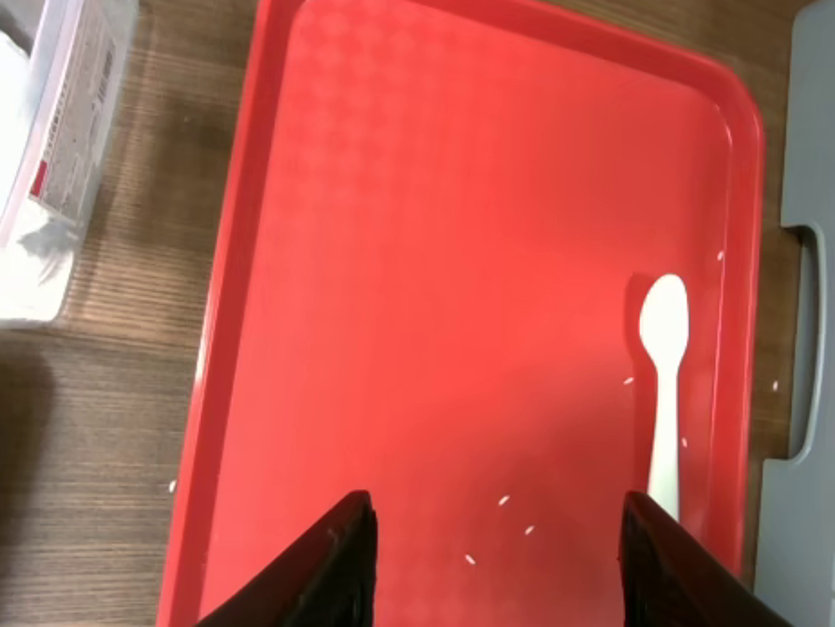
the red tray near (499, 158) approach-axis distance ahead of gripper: 26.0 cm
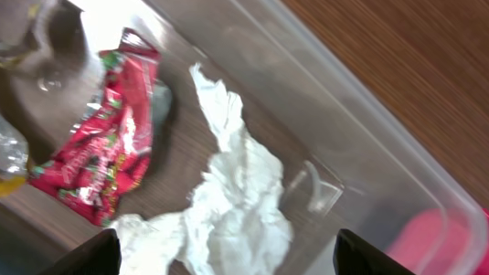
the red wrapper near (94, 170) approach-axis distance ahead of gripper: 8.6 cm
